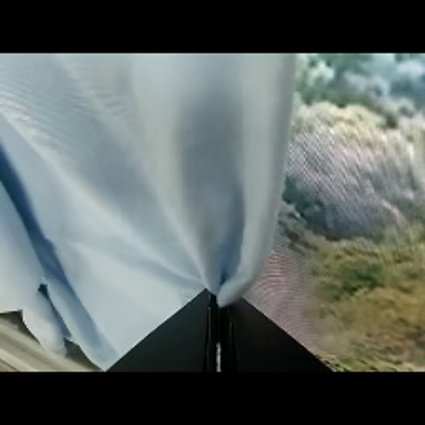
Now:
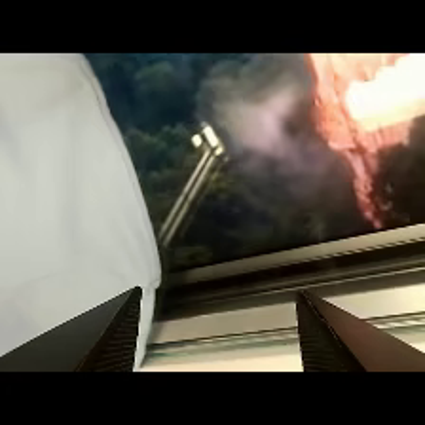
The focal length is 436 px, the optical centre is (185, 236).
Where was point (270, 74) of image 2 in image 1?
out of view
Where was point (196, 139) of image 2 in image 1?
out of view
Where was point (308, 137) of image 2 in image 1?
out of view
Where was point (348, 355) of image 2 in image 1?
on the gripper
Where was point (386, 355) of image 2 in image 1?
on the gripper
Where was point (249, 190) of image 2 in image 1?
out of view
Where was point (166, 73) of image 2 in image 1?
out of view
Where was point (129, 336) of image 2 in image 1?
on the gripper
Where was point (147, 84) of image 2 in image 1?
out of view
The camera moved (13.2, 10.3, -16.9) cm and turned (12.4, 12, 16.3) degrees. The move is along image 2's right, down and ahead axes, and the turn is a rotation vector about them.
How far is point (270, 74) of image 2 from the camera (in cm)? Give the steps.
Match in image 1: out of view, so can't triangulate
Depth by eye ≈ 27.1 cm
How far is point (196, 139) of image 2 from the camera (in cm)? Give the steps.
Match in image 1: out of view, so can't triangulate
Depth by eye ≈ 30.8 cm
